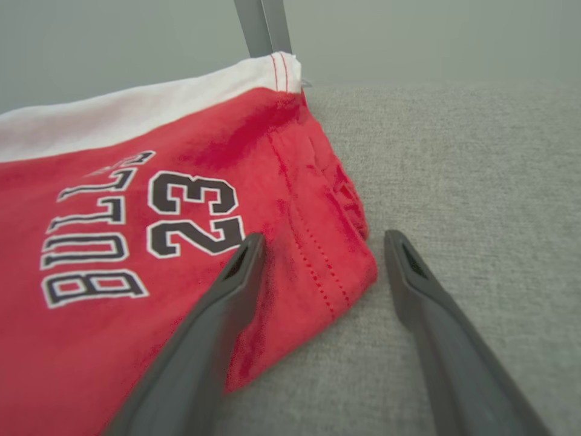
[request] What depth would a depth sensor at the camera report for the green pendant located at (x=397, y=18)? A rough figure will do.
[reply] Not in view.
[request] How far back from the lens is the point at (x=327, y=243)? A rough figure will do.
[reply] 0.10 m.
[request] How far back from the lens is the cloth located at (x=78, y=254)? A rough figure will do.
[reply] 0.10 m.
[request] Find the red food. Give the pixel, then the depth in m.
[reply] No red food visible.
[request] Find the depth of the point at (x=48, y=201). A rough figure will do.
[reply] 0.11 m.
